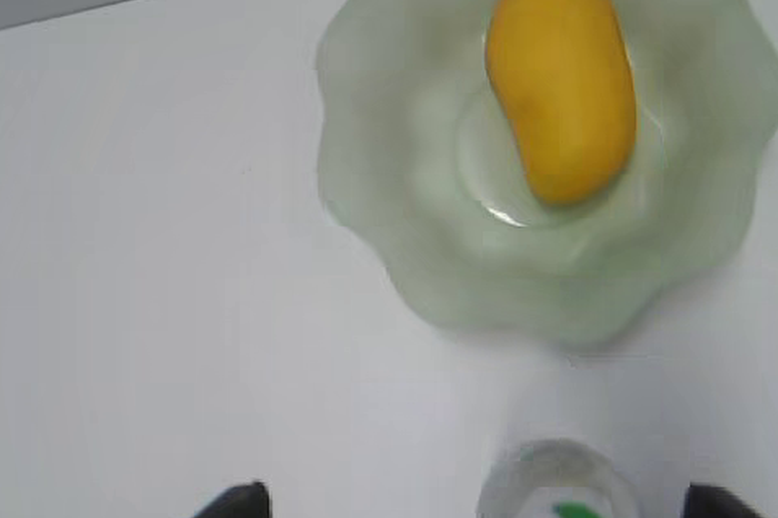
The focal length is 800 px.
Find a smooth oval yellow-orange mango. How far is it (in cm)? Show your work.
Location: (558, 64)
Endpoints: (497, 97), (629, 64)
Span in pixels = √((629 - 497)² + (97 - 64)²) = 136 px
Physical span ≈ 6.1 cm
Distance = focal length · physical span / span in pixels = 800 · 6.1 / 136 = 35.9 cm
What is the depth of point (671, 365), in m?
0.392
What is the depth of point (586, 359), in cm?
39.6
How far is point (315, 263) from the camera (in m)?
0.415
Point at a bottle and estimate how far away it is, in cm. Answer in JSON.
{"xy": [558, 515], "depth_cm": 22.5}
